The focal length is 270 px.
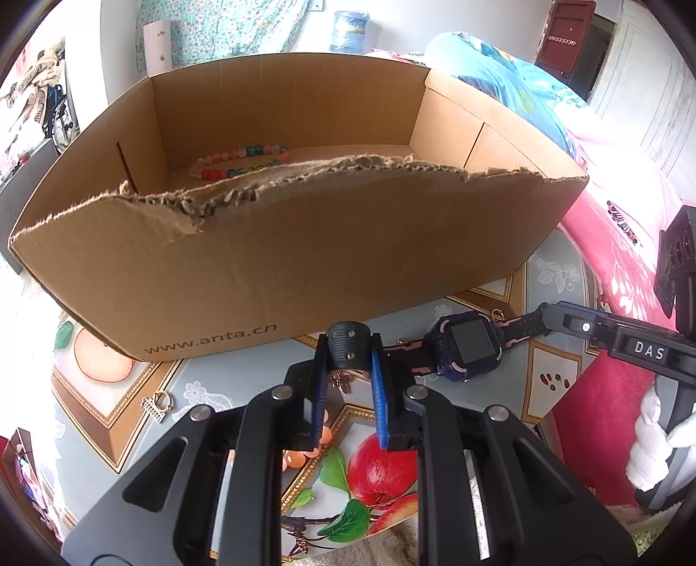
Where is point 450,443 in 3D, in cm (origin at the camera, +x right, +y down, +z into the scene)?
(2.5, 4.0, 5.3)

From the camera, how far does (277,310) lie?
0.116 m

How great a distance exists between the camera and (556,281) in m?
0.202

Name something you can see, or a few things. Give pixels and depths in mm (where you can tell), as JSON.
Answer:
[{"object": "cardboard box", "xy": [269, 243], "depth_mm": 78}, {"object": "charm", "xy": [158, 402], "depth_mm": 111}, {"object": "dark blue watch", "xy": [468, 348], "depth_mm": 146}, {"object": "bead bracelet", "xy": [239, 162]}]

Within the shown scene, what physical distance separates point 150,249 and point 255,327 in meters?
0.071

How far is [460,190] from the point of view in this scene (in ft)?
0.283

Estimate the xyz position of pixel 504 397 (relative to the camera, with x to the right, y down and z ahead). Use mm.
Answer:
(103, 80, 144)

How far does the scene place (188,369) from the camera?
127 mm

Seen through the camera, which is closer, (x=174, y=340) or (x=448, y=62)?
(x=174, y=340)

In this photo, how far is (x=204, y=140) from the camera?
21.8 cm

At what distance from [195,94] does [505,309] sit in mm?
333

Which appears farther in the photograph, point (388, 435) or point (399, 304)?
point (399, 304)

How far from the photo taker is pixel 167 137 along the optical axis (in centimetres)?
19.5

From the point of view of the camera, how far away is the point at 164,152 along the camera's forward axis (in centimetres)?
20.4

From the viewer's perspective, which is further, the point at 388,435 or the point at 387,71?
the point at 387,71

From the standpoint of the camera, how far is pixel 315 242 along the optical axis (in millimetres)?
85

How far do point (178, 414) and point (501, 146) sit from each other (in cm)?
30.4

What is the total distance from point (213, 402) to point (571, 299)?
0.297 meters
